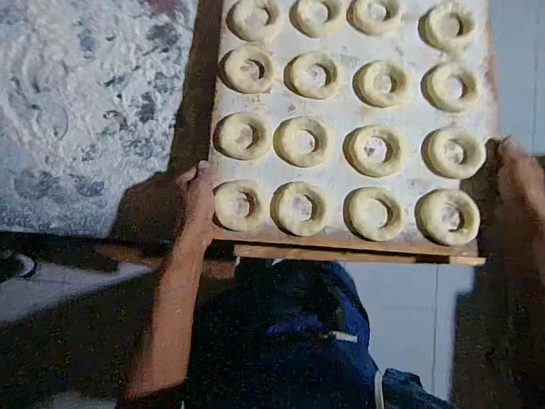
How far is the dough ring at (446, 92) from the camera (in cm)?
49.4
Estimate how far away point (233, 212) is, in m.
0.468
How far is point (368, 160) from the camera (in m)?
0.469
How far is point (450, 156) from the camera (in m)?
0.466
